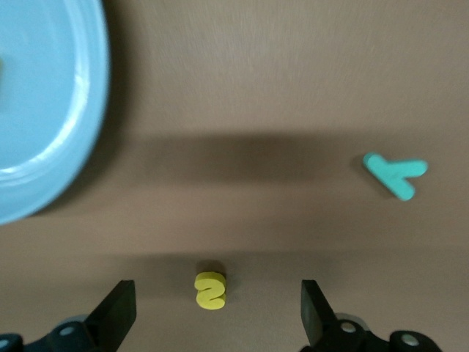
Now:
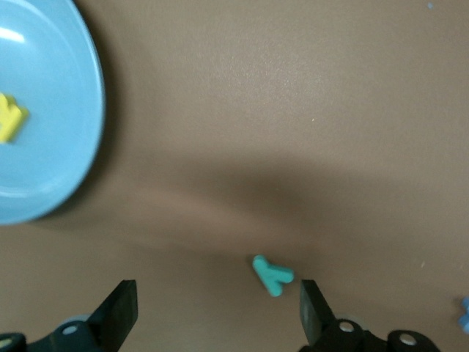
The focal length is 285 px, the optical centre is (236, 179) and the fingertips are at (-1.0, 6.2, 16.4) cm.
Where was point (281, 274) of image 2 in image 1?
[409, 167]
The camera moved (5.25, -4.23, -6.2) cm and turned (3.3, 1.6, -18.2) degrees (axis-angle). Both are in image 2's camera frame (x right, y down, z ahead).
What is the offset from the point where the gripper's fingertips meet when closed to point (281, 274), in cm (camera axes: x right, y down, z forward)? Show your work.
Same point in image 1: (409, 167)
Lens distortion: small
Without the rotation = (409, 167) rotated by (-3.3, -1.6, 18.2) degrees = (392, 236)
Shift in x = 392 - 281 = 111 px
Pixels from centre = 392 - 236 = 156 px
Depth = (focal length * move right - pixels from centre * move ahead) / shift = (285 * 5.25 - 156 * (-6.2)) / 111 = (1496.25 - (-967.2)) / 111 = 2463.45 / 111 = 22.2 cm
Right of the camera = (x - centre x) * depth / focal length = (281 - 236) * 22.2 / 285 = 3.5 cm
Down from the camera = (y - centre y) * depth / focal length = (274 - 179) * 22.2 / 285 = 7.4 cm
From the fingertips = (right, down, depth) - fingertips = (3.5, 7.4, 22.2) - (-1.0, 6.2, 16.4) = (4.5, 1.2, 5.8) cm
Would the fingertips close on that exact spot? no
